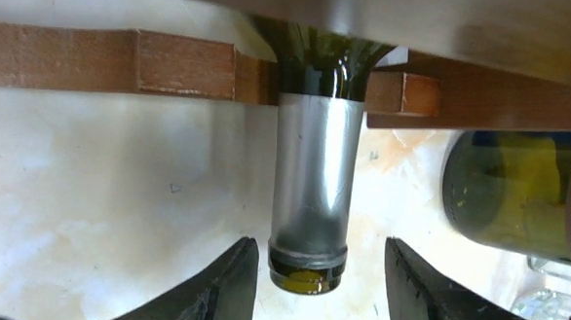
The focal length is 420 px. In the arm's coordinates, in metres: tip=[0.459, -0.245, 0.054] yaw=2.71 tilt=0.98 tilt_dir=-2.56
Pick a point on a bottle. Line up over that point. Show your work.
Bottle: at (328, 60)
Where the gripper would land: (319, 246)
Error right in the image ≈ -0.010 m, ignoring height (the point only appears right of the landing spot because of the viewpoint)
Error up in the image ≈ 0.059 m
Image right, in the arm's axes = (cos(yaw), sin(yaw)) = (cos(2.71), sin(2.71)) = (-0.908, 0.418)
Image up, in the arm's axes = (-sin(yaw), cos(yaw)) = (-0.418, -0.908)
Move = error right · image right + error up · image up = -0.010 · (-0.908, 0.418) + 0.059 · (-0.418, -0.908) = (-0.016, -0.058) m
New position = tip + move = (0.459, -0.245) + (-0.016, -0.058) = (0.443, -0.303) m
Length of the move = √((-0.016)² + (-0.058)²) = 0.060 m
Already lined up (within 0.02 m)? 0.060 ≥ 0.02, so no
